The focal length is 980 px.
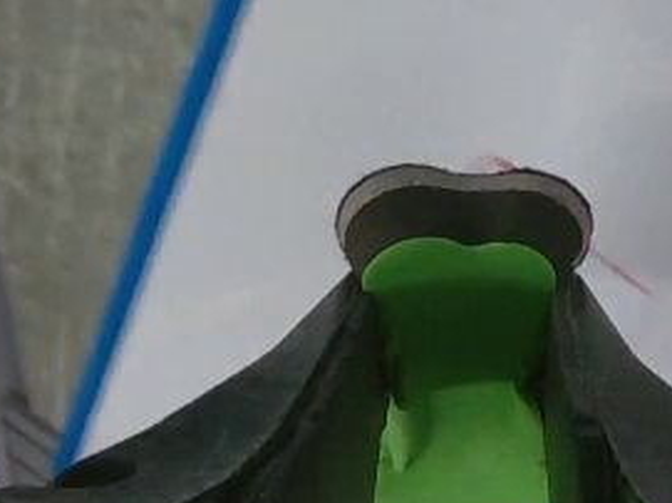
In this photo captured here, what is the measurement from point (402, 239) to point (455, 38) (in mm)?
69

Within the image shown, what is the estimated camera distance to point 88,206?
54.4cm

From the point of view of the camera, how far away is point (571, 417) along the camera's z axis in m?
0.09

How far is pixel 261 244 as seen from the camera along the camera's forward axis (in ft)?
0.78

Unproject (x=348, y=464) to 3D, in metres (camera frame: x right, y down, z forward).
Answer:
(0.002, 0.023, 0.108)

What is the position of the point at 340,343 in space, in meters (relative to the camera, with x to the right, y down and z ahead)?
(0.001, 0.010, 0.113)

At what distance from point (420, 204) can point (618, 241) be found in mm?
90

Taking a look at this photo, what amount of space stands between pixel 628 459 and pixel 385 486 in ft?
0.29

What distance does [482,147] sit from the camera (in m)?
0.20

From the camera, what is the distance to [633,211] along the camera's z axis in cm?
20.4

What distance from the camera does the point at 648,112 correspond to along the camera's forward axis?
0.19m

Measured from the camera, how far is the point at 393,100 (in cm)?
20.1

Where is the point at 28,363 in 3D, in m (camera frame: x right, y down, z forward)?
(-0.193, 0.070, 0.672)

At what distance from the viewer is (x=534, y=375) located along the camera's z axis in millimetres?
141

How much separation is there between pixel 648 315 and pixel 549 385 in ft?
0.37

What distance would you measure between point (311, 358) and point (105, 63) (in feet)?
1.32

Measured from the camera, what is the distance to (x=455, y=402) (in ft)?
0.48
